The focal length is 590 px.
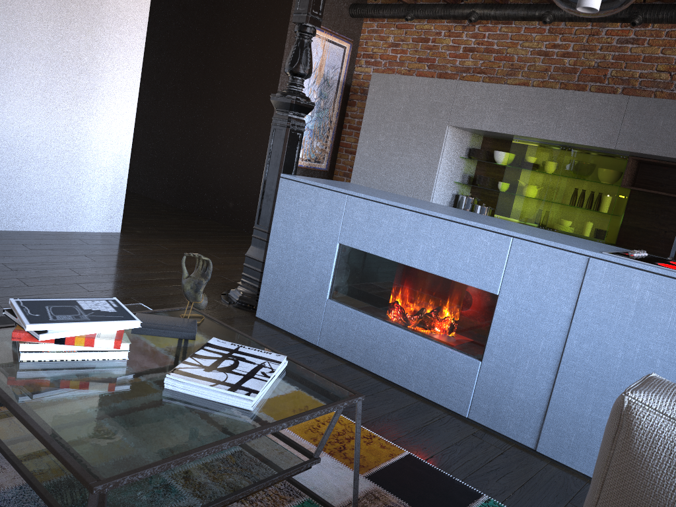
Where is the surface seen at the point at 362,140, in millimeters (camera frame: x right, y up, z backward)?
(235, 1140, -5702)

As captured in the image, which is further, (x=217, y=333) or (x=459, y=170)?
(x=459, y=170)

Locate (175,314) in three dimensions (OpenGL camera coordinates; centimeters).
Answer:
(-53, -19, -190)

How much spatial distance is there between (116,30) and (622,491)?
4.54m

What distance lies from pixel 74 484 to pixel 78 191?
146 inches

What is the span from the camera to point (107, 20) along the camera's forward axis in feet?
14.4

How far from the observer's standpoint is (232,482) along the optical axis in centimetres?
142

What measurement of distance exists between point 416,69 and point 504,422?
4555 mm

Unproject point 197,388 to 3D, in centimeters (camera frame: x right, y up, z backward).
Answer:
(-33, -31, -136)

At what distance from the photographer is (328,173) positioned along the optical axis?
266 inches

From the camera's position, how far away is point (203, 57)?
6560mm

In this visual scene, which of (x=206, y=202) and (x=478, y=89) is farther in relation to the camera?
(x=206, y=202)

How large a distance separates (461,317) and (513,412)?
1.46 ft

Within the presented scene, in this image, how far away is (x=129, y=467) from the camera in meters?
1.04

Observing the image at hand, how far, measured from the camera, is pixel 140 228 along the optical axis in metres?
5.28

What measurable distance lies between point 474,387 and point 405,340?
1.27ft

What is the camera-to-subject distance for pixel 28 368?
1.34 meters

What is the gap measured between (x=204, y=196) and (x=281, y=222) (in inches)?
143

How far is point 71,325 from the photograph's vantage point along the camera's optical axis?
140 centimetres

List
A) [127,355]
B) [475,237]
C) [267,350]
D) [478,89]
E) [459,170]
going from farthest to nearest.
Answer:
[459,170], [478,89], [475,237], [267,350], [127,355]

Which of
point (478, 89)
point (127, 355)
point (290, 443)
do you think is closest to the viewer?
point (127, 355)

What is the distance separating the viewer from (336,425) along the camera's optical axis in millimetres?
2234

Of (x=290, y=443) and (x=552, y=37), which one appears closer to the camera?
(x=290, y=443)
